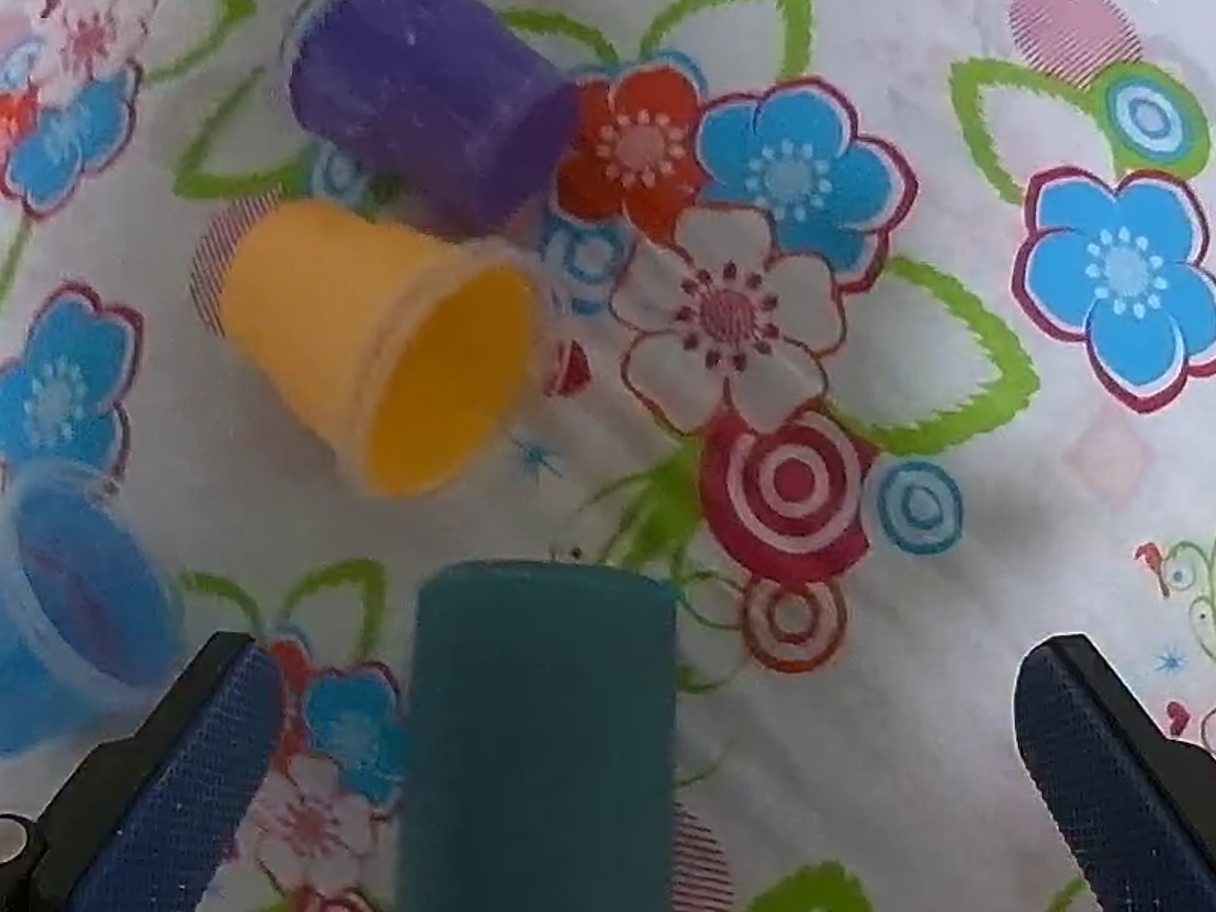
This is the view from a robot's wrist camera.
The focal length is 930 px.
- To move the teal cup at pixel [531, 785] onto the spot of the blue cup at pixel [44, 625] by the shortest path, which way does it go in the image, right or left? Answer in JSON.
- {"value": "left"}
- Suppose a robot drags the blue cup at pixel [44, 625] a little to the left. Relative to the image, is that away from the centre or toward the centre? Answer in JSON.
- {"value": "away from the centre"}
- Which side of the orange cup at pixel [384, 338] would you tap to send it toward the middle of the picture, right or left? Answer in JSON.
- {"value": "left"}
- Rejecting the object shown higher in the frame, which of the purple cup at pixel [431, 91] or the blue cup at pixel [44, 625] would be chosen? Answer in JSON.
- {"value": "the blue cup"}
